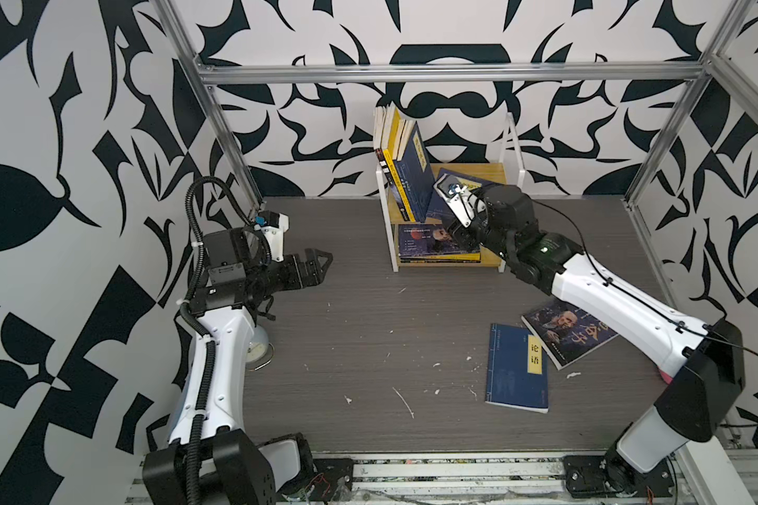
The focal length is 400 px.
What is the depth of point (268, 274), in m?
0.675
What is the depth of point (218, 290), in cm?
55.8
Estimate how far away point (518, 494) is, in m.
0.740
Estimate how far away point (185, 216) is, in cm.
58.6
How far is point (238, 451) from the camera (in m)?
0.392
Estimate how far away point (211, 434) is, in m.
0.405
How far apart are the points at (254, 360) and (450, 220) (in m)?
0.545
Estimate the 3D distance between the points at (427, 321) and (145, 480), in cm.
64.4
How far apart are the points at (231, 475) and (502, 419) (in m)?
0.592
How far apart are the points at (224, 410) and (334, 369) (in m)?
0.481
